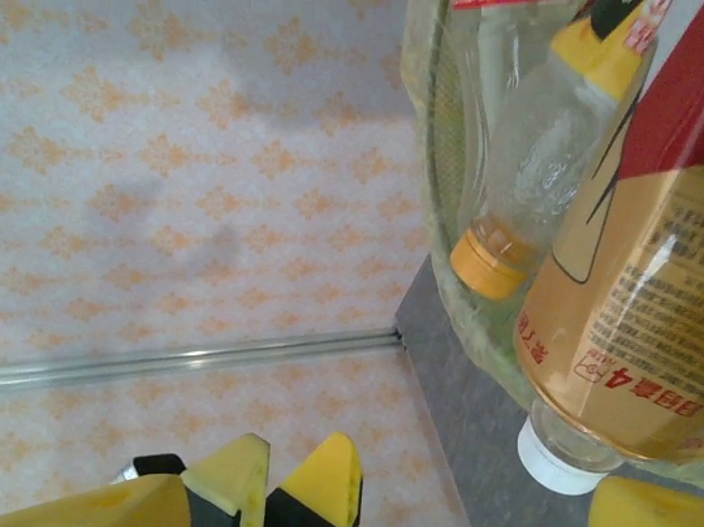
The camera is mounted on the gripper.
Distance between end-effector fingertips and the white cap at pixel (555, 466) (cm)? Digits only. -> 8.5
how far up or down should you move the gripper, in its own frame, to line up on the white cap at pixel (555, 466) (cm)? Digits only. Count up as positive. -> -4.2
